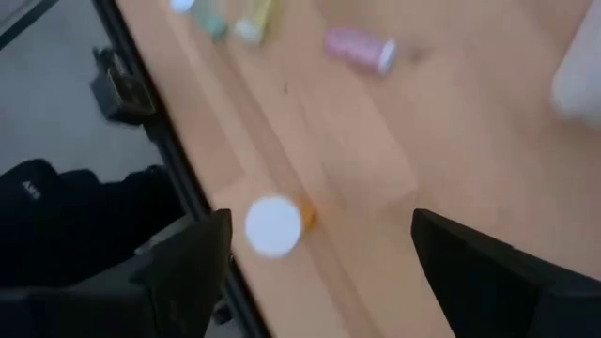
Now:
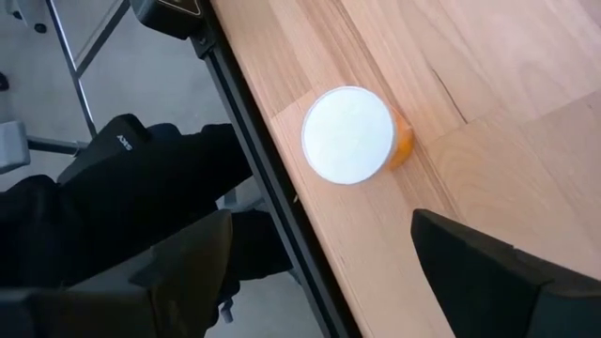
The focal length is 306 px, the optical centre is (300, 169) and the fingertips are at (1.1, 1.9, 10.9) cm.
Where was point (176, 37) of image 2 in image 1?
[129, 123]
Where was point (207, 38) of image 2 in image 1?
[158, 127]
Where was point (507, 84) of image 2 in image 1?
[367, 184]
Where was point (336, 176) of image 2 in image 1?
[269, 254]
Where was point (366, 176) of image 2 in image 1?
[287, 251]
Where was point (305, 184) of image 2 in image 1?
[244, 254]
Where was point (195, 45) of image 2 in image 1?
[148, 131]
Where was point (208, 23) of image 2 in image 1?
[159, 116]
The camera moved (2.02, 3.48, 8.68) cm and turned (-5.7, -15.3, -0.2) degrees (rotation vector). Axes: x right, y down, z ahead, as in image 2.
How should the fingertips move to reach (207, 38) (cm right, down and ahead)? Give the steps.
Match in image 1: (158, 127)
Lens distortion: small
Corrected for the turn = (158, 127) rotated by (5.7, 15.3, 0.2) degrees = (247, 100)
Disparity in y = 100 − 38 = 62 px
Pixels from centre = 100 − 169 = -69 px
Depth = (focal length × move down − pixels from centre × move ahead) ÷ disparity = (306 × 3.48 − (-69) × 8.68) ÷ 62 = (1064.88 − (-598.92)) ÷ 62 = 1663.8 ÷ 62 = 26.8 cm
Right of the camera = (x − centre x) × depth ÷ focal length = (207 − 300) × 26.8 ÷ 306 = -8.1 cm
Down from the camera = (y − centre y) × depth ÷ focal length = (38 − 169) × 26.8 ÷ 306 = -11.5 cm
Offset = (right, down, depth) − fingertips = (-8.1, -11.5, 26.8) − (1.1, 1.9, 10.9) = (-9.2, -13.4, 15.9) cm
If I closed now, would that point be between the fingertips? no
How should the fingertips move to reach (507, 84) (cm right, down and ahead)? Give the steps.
Match in image 1: (367, 184)
Lens distortion: small
Corrected for the turn = (367, 184) rotated by (5.7, 15.3, 0.2) degrees = (460, 154)
Disparity in y = 154 − 84 = 70 px
Pixels from centre = 154 − 169 = -15 px
Depth = (focal length × move down − pixels from centre × move ahead) ÷ disparity = (306 × 3.48 − (-15) × 8.68) ÷ 70 = (1064.88 − (-130.2)) ÷ 70 = 1195.08 ÷ 70 = 17.1 cm
Right of the camera ≈ 11.8 cm
Down from the camera ≈ -4.8 cm
Offset = (right, down, depth) − fingertips = (11.8, -4.8, 17.1) − (1.1, 1.9, 10.9) = (10.7, -6.7, 6.2) cm
If I closed now, would that point be between the fingertips? no
